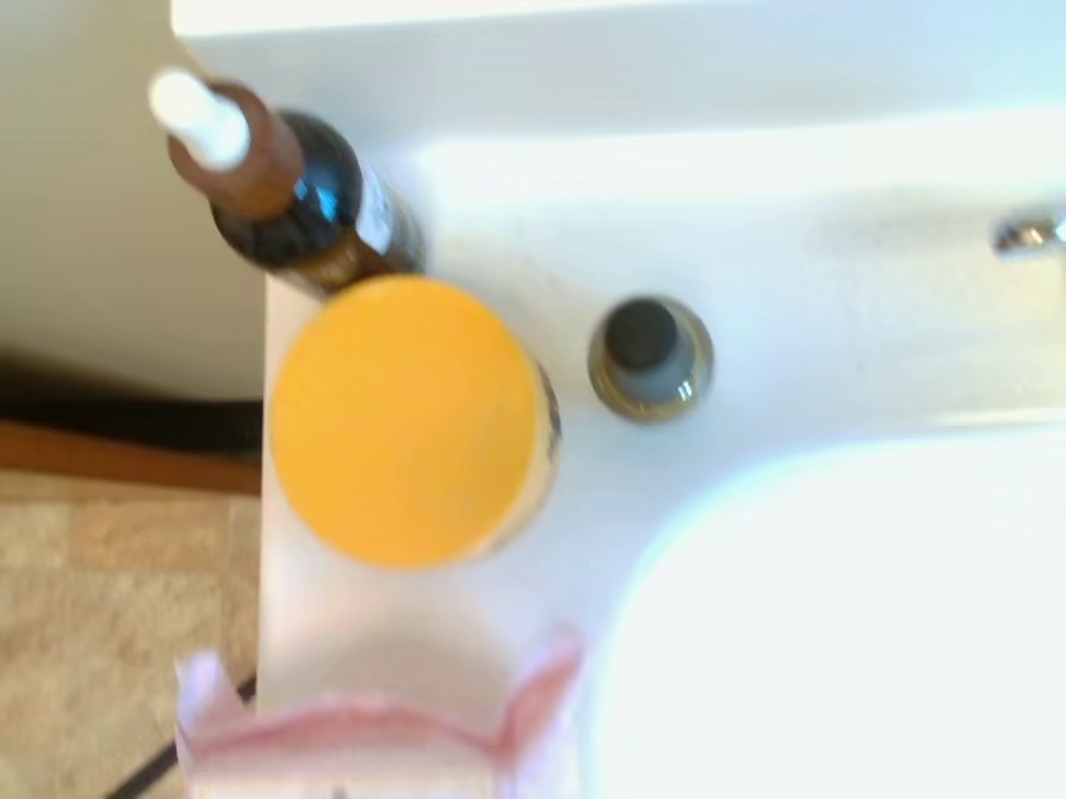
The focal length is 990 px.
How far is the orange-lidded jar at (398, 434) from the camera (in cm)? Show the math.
Physical size: about 6.9 cm
Edge pixels: (301, 520), (513, 335)
Size in the image = sqrt((513 - 301)^2 + (520 - 335)^2) = 281 px
Distance = focal length * physical size / size in the image = 990 * 6.9 / 281 = 24.3 cm
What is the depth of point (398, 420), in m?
0.25
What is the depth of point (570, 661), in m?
0.28
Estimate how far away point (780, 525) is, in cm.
28.2
